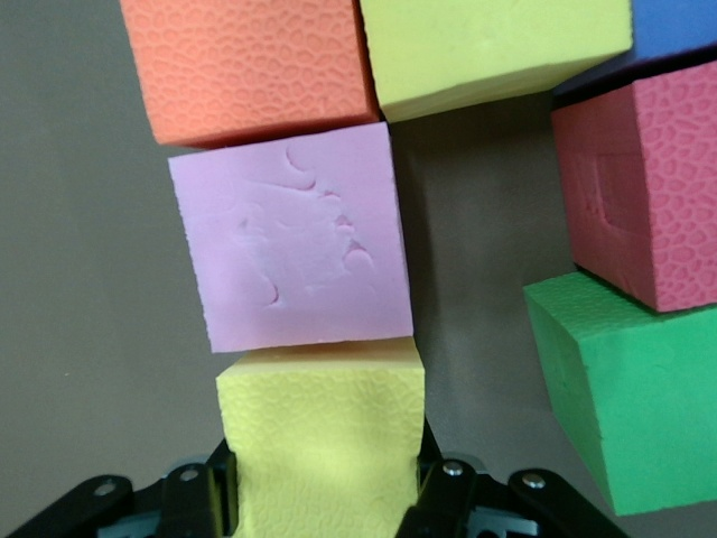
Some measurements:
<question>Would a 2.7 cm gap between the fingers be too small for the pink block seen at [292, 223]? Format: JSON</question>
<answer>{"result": true}</answer>
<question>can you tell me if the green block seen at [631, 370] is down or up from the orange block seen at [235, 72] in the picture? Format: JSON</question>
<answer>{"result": "down"}</answer>
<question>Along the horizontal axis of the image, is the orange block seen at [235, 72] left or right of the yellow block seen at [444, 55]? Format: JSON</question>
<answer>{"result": "left"}</answer>
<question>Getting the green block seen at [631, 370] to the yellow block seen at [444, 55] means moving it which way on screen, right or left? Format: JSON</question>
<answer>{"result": "left"}</answer>
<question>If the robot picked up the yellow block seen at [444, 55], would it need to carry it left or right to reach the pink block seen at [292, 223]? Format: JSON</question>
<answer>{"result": "left"}</answer>
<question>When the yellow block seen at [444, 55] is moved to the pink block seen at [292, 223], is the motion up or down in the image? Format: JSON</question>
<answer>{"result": "down"}</answer>
